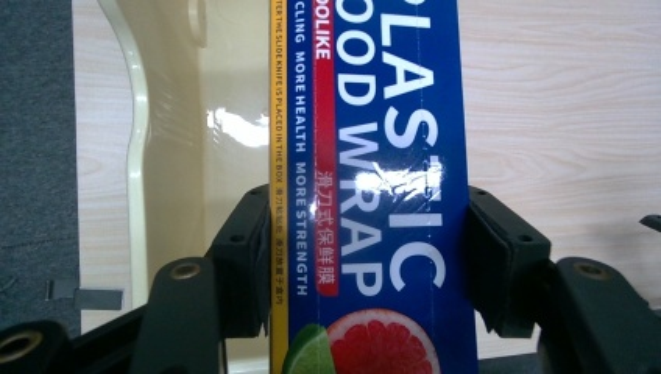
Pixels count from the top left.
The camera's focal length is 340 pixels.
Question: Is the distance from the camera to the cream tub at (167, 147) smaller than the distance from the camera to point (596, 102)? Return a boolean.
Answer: true

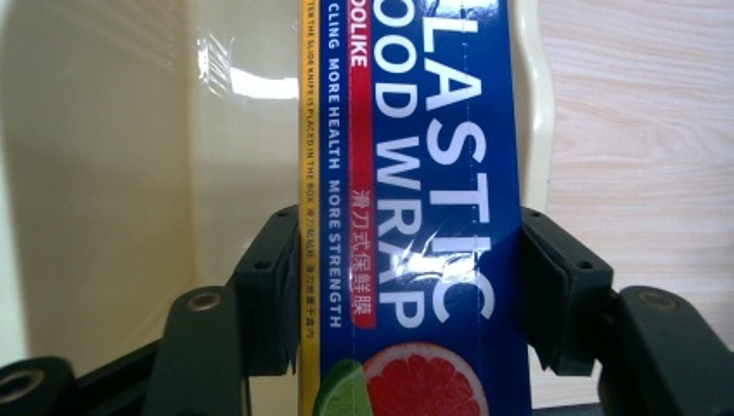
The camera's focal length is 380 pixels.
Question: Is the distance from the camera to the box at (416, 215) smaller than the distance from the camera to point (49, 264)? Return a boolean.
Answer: true

